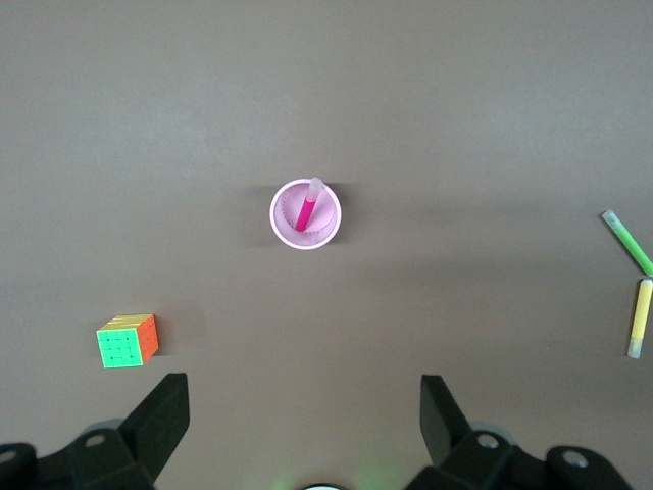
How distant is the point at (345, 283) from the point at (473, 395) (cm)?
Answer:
29.5
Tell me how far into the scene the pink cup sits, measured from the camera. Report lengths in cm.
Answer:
52.9
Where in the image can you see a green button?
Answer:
No green button in view
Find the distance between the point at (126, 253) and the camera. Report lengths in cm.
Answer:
60.7
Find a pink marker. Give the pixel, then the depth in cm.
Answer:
(307, 208), 52.5 cm
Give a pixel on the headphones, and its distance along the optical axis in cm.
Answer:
Can't see any headphones
